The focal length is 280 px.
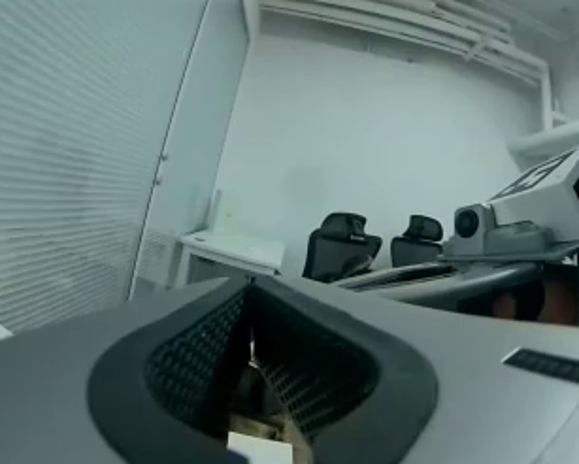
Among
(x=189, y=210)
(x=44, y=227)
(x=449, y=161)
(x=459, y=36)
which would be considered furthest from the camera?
(x=449, y=161)

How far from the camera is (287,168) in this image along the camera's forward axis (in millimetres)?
2185

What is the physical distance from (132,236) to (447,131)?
8.480 feet

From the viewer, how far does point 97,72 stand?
0.516m

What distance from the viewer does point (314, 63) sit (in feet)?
7.068

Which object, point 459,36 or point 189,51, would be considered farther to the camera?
point 459,36

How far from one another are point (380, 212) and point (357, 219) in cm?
68.2

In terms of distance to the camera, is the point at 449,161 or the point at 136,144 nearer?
the point at 136,144

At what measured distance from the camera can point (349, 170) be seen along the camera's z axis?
7.396ft

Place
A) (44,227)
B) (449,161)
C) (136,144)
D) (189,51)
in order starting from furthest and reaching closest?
(449,161) → (189,51) → (136,144) → (44,227)

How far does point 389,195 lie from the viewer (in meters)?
2.312

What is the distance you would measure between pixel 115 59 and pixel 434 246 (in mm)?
2276

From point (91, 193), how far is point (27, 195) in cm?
22.7

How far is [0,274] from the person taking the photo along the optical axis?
0.434 m

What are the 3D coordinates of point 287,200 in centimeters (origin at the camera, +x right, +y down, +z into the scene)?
(-1.2, -23.5, 220.8)

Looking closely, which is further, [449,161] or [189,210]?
[449,161]

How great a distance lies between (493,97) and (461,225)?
3.173 meters

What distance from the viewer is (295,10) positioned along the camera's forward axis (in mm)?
1859

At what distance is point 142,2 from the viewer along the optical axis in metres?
0.553

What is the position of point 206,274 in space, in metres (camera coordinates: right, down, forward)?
(-0.530, 0.292, 1.864)

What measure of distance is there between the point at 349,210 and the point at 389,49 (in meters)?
1.532

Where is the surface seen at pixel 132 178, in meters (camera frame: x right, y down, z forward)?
(-0.531, -0.161, 0.871)

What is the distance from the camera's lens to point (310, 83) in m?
2.160
